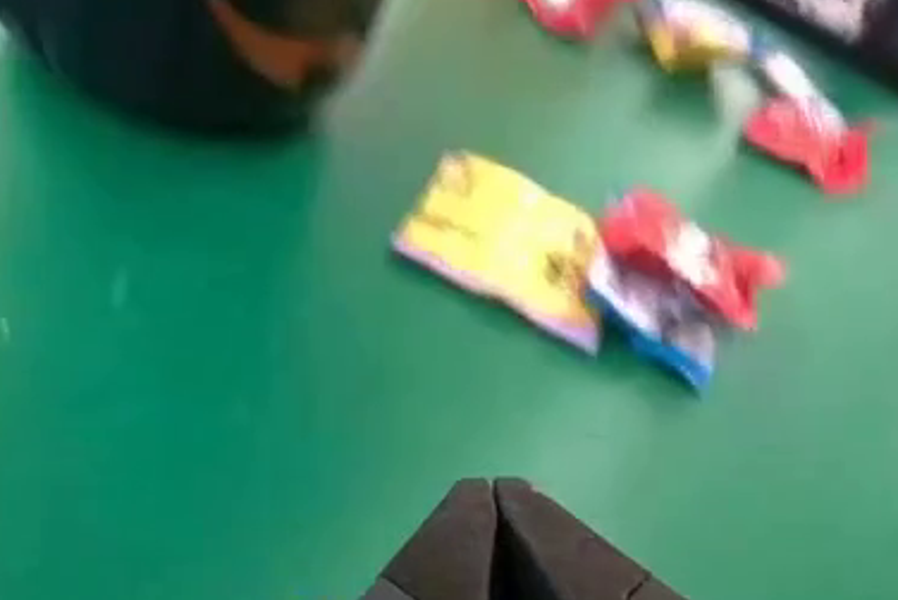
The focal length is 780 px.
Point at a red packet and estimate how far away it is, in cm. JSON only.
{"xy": [796, 132], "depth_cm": 45.5}
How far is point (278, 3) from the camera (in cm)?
24.2
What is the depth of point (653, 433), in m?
0.268
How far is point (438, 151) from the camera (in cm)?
33.7
